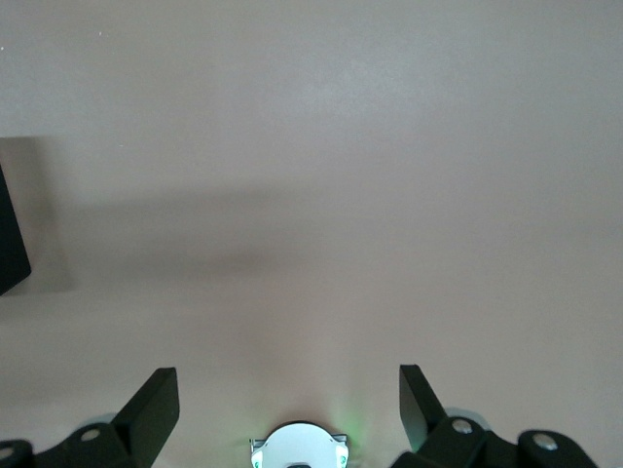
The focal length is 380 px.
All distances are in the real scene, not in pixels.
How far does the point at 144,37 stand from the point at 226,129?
0.167 m

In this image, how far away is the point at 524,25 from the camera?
54.9cm

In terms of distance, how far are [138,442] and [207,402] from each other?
0.647 metres

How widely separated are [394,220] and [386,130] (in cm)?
14.5

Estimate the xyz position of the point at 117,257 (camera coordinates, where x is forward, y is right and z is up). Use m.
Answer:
(0.617, -0.324, -0.037)

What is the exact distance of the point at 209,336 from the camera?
663mm

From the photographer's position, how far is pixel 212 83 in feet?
1.812

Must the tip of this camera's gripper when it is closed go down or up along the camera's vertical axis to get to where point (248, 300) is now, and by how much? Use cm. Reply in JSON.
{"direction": "down", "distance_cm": 5.2}

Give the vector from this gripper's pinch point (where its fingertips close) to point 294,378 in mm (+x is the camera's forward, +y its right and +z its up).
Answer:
(529, -25, -204)

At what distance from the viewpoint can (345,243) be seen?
0.627 meters

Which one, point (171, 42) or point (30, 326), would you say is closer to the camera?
point (171, 42)

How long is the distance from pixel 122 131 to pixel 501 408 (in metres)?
0.839

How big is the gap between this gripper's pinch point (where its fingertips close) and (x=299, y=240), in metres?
0.462

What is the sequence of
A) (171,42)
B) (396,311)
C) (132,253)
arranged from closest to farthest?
1. (171,42)
2. (132,253)
3. (396,311)

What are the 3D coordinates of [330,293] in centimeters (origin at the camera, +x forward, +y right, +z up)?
(65.1, 2.8, -10.1)

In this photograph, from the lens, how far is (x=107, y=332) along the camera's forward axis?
0.653 m

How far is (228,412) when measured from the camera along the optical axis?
2.322ft

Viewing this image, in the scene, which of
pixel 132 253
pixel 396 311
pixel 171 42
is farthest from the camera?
pixel 396 311

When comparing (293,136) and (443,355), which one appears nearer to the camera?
(293,136)

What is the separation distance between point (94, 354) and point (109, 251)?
19.9cm

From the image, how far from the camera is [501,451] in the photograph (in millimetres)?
100

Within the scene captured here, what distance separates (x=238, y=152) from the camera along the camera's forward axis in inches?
22.86

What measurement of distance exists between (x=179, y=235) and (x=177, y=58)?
10.45 inches

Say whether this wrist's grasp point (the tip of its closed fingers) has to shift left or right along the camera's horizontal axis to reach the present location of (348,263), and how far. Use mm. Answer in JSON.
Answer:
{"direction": "right", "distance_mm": 70}

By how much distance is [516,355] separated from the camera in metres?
0.699

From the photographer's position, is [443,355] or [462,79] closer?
[462,79]

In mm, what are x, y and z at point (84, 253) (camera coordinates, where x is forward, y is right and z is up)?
(613, -377, -29)
